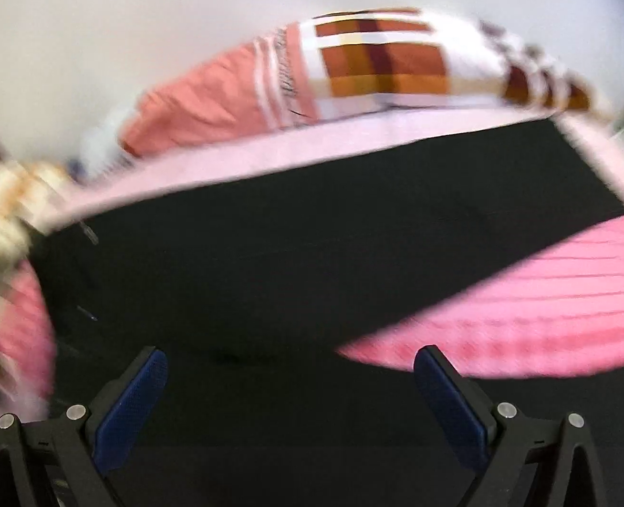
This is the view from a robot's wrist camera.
(1) what's the real distance point (397, 31) to point (261, 220)
Give it in cm.
Solution: Approx. 32.4 cm.
(2) camera to point (69, 140) distance pls
Give it in cm.
Solution: Approx. 53.8 cm.
(3) What's the depth of point (261, 220) in this frame in cm?
Solution: Approx. 30.9 cm.
(4) Work out which of point (360, 128) and point (230, 227) is closer to the camera.
Solution: Point (230, 227).
(5) Depth check: is point (286, 169) in front of point (161, 76) from the camera's point of view? Answer yes or no.
Solution: Yes.
(6) Give me the depth of point (397, 31). Give it in cm.
Solution: Approx. 31.1 cm.
(7) Estimate how far point (360, 128) lies from point (286, 169) in the physical scene. Give it in cm.
Solution: Approx. 12.1 cm.
(8) need distance point (161, 76) to point (230, 227)
Give it in cm.
Solution: Approx. 40.4 cm.
